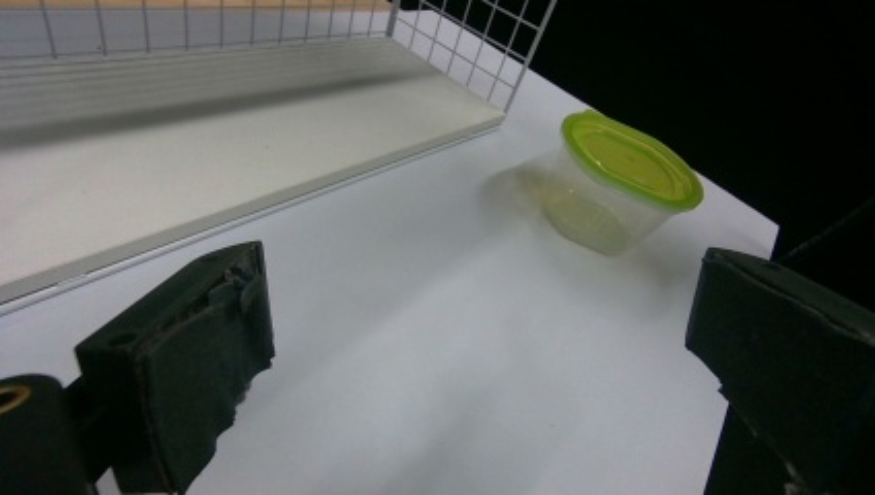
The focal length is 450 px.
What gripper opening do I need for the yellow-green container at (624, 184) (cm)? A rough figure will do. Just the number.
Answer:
8
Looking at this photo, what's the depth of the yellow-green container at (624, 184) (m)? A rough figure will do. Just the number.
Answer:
0.27
